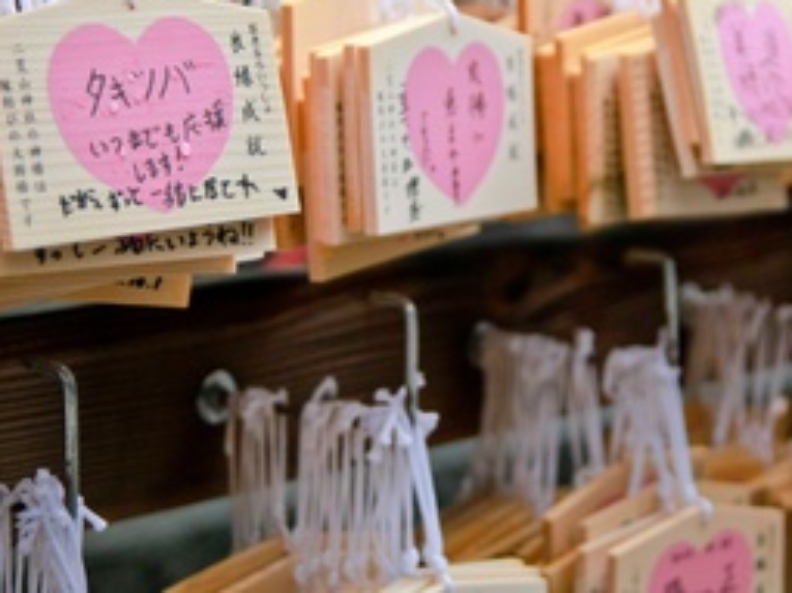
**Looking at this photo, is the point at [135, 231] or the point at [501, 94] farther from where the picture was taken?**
The point at [501, 94].

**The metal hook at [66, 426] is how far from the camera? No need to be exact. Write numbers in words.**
One hundred sixteen centimetres.

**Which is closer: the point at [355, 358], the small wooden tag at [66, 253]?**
The small wooden tag at [66, 253].

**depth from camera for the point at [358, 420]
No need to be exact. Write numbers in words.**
One hundred twenty-seven centimetres.

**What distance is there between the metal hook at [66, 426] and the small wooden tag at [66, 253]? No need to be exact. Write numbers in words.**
Thirteen centimetres.

